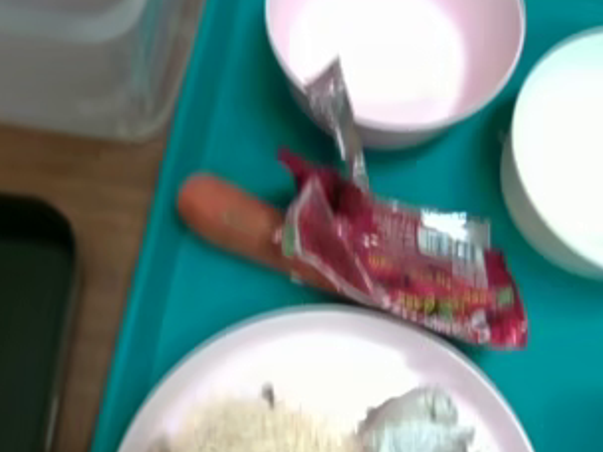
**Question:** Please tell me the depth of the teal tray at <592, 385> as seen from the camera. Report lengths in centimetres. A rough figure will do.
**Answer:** 31

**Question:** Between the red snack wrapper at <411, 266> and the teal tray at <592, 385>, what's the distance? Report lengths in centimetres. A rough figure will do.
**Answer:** 11

